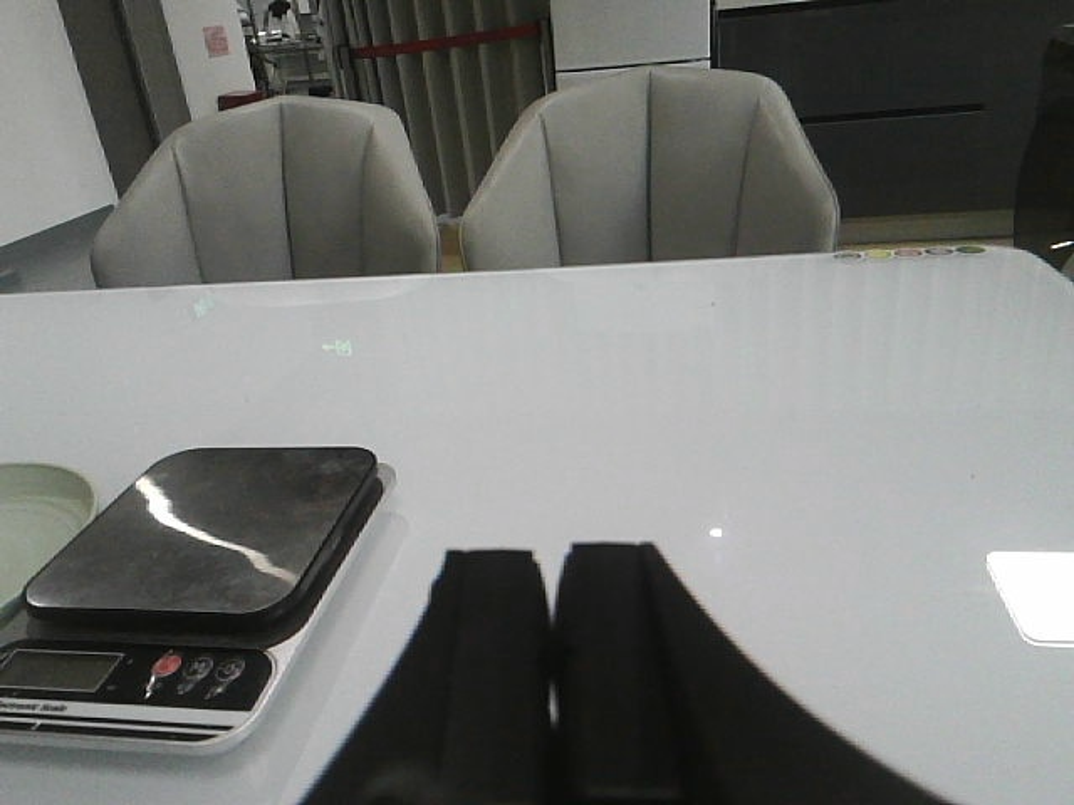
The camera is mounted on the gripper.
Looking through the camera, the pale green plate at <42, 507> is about 50.7 centimeters away.
